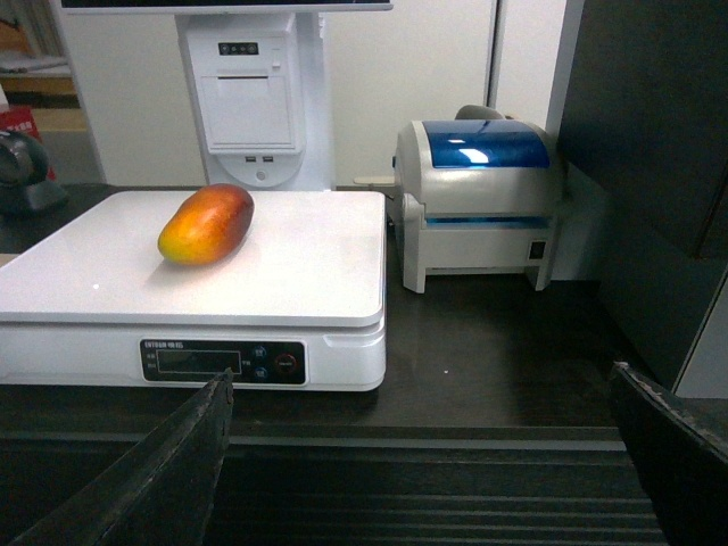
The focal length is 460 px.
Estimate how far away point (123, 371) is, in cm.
36.9
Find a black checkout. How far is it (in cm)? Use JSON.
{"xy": [478, 354], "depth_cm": 44.7}
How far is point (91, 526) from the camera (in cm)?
6.2
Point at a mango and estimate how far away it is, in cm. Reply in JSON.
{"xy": [206, 223], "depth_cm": 39.2}
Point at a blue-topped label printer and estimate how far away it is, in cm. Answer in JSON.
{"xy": [478, 205], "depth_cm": 48.5}
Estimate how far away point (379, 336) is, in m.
0.368
